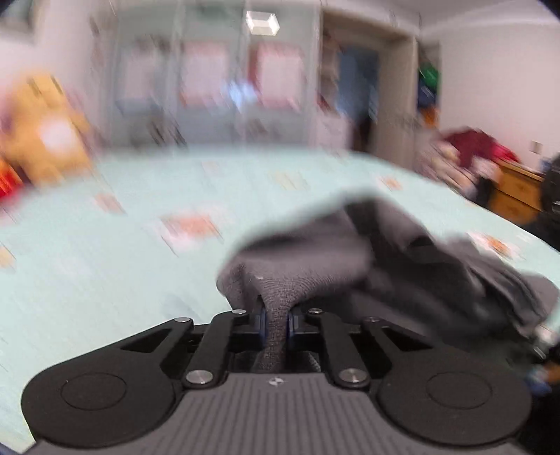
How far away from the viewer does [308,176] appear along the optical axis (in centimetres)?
96.3

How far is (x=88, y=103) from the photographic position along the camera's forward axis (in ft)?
5.19

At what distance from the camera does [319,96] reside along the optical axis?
233.5 cm

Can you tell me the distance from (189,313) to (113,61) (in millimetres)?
2700

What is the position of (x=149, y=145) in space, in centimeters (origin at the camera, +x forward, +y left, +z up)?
(216.5, 120.0, 87.7)

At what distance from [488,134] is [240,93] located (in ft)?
7.42

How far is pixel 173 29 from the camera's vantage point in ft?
5.61

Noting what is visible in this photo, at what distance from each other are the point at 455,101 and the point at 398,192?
79.41 inches

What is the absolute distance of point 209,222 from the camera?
51.9cm

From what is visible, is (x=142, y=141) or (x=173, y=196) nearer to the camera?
(x=173, y=196)

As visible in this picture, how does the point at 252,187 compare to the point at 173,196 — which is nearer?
the point at 173,196

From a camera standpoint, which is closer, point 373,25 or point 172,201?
point 172,201

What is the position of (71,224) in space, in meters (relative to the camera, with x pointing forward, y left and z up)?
(0.465, 0.469, 0.032)

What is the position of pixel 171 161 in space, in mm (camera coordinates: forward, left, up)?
(1141, 498, 366)

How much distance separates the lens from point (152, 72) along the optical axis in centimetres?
187.1

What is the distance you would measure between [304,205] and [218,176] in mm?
385

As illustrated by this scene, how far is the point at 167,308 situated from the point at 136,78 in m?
2.52

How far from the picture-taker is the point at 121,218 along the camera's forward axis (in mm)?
513

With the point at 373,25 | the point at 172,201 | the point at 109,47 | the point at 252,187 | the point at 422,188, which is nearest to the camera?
the point at 172,201

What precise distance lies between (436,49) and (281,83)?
1827 millimetres

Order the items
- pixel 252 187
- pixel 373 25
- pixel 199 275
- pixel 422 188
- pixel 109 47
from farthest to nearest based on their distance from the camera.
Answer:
pixel 373 25
pixel 109 47
pixel 422 188
pixel 252 187
pixel 199 275

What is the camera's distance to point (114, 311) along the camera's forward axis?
26.2 cm

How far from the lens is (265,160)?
1235mm
